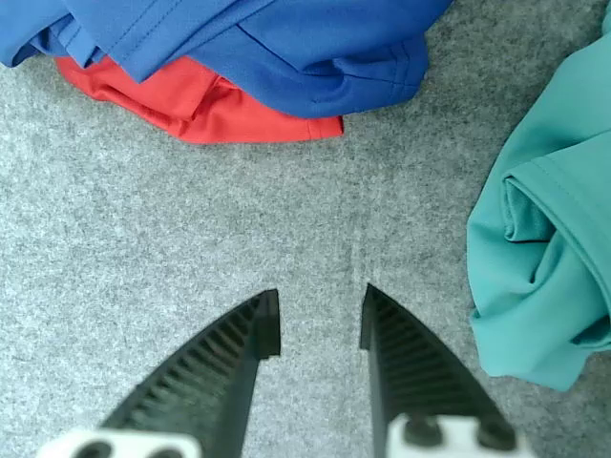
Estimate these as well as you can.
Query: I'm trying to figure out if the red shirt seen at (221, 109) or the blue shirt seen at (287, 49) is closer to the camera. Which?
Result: the blue shirt
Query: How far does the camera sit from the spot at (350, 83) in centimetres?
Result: approximately 21 cm
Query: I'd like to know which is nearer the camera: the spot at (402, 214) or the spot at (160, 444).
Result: the spot at (160, 444)
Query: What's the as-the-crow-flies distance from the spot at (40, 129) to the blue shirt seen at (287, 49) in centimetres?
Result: approximately 16 cm
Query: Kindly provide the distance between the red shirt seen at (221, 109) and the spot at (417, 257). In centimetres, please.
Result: approximately 13 cm
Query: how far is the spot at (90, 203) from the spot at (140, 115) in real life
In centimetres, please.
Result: approximately 6 cm
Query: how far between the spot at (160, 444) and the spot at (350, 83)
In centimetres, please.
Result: approximately 18 cm
